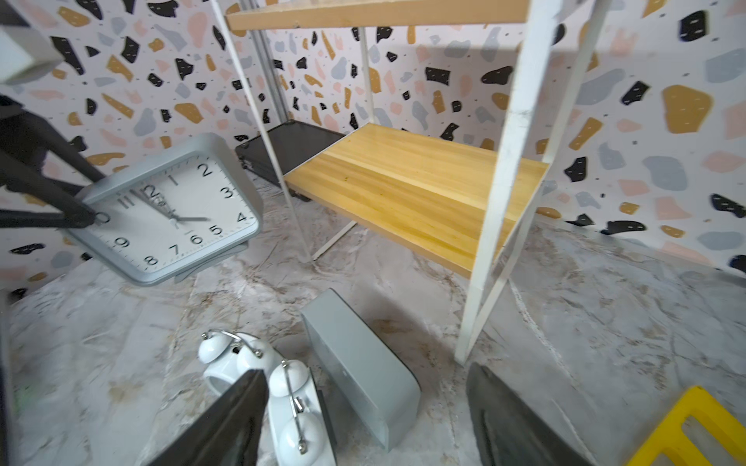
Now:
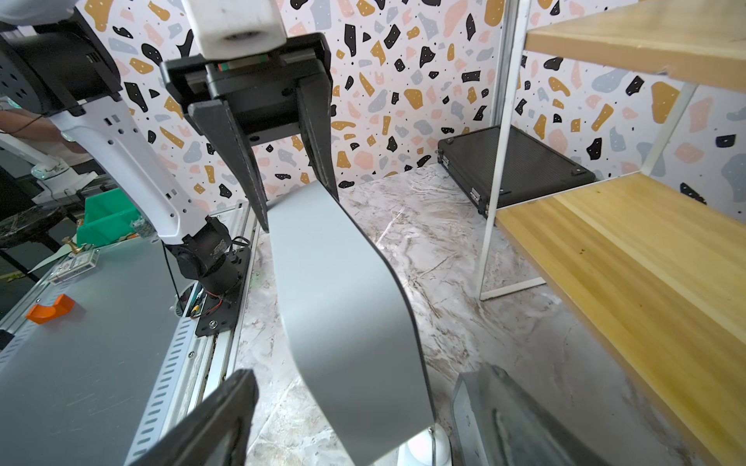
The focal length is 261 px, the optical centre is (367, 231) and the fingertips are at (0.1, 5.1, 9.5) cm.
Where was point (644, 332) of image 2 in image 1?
[385, 207]
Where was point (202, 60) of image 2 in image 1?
out of view
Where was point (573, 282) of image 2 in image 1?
[345, 199]
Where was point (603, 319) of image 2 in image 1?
[365, 211]
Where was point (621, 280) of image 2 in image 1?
[370, 185]
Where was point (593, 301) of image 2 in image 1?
[358, 204]
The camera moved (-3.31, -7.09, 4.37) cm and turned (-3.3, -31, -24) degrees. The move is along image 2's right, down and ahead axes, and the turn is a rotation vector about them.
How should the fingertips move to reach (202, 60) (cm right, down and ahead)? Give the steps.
Same point in image 1: out of view, so can't triangulate
Depth ≈ 14.9 cm
Right of the camera ≈ -9.4 cm
Down from the camera ≈ -9.1 cm
Offset = (right, down, depth) − fingertips = (-9.4, -9.1, 14.9) − (0.1, 5.1, 9.5) = (-9.5, -14.2, 5.4) cm
Would closing now pinch that exact spot? no
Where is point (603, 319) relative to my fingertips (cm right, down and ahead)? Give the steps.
Same point in image 1: (365, 211)
Lens distortion: small, but non-square pixels can throw off triangulation
Depth ≈ 21.1 cm
Right of the camera ≈ 19.1 cm
Down from the camera ≈ 6.6 cm
Offset = (right, down, depth) − fingertips = (19.1, 6.6, 21.1) − (0.1, 5.1, 9.5) = (19.0, 1.5, 11.6) cm
Would closing now pinch that exact spot? no
